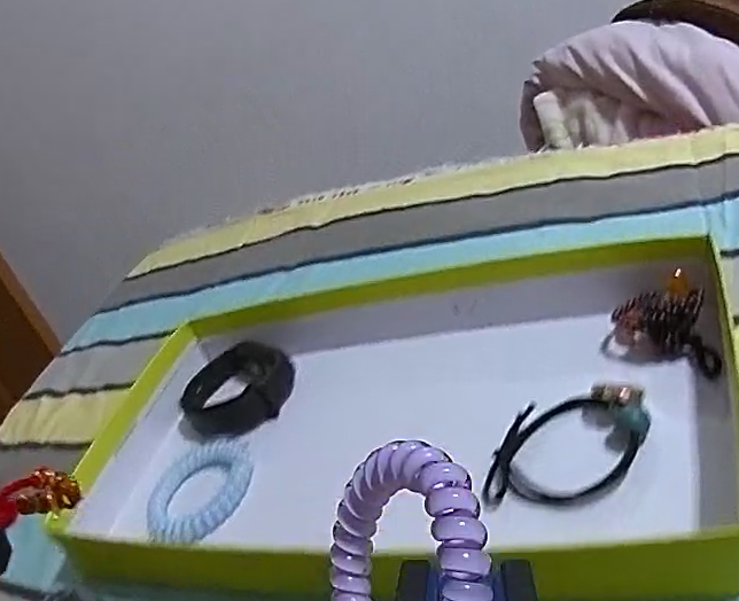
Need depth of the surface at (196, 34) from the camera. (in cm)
127.3 centimetres
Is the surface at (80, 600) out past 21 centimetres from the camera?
Yes
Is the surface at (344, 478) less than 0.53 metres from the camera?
Yes
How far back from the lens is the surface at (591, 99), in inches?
26.8 inches
